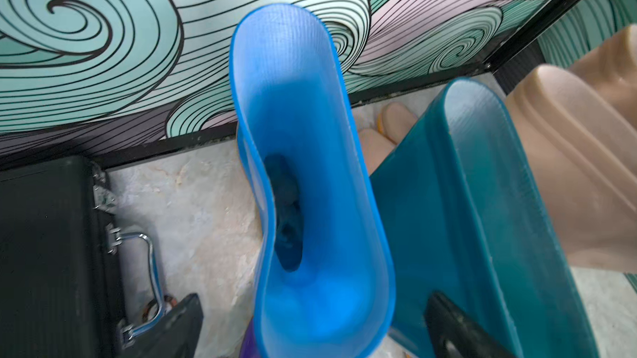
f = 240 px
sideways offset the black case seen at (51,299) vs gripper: left 25.8 centimeters
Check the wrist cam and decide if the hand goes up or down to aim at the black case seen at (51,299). down
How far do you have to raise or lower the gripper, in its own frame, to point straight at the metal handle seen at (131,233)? down 12.0 centimeters
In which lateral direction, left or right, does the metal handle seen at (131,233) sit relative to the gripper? left
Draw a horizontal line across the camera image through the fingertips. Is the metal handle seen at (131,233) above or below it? above
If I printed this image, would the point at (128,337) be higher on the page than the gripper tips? no
